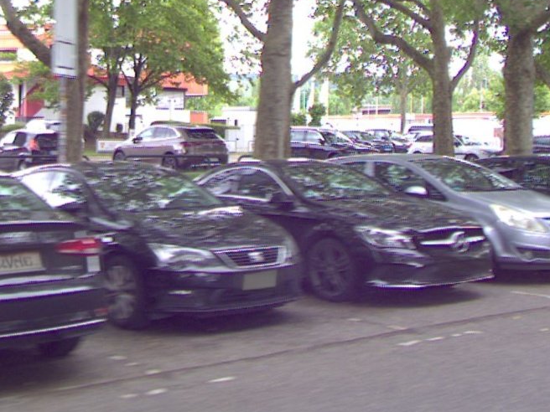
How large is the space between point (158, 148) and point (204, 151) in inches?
87.6

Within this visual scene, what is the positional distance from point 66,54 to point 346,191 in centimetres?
433

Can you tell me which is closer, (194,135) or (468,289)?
(468,289)

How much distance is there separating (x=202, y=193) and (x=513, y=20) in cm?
1092

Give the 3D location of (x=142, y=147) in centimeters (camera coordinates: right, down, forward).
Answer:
(-379, -156, 2337)

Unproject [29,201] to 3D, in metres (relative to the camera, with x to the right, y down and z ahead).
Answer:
(-1.54, -0.02, 5.06)

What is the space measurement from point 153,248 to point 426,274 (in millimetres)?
2839

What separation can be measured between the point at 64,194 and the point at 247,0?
95.5ft

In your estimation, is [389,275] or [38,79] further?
[38,79]

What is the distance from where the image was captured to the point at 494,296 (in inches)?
341

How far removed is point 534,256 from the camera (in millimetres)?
10134

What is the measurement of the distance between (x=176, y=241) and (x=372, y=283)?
2.34 m

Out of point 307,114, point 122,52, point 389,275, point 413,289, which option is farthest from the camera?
point 307,114

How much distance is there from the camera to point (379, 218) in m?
8.50

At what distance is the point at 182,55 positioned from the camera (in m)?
42.8

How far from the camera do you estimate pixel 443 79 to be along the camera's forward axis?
2745 cm

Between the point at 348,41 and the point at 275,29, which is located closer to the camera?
the point at 275,29

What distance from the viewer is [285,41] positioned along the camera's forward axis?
13257mm

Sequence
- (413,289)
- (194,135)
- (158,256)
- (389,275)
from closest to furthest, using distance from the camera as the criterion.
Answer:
(158,256)
(389,275)
(413,289)
(194,135)

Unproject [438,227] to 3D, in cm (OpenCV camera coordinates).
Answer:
(157, 18, 870)

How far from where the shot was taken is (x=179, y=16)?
46.3 meters

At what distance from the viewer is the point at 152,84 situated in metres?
49.3

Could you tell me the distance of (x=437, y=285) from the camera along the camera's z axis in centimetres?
924
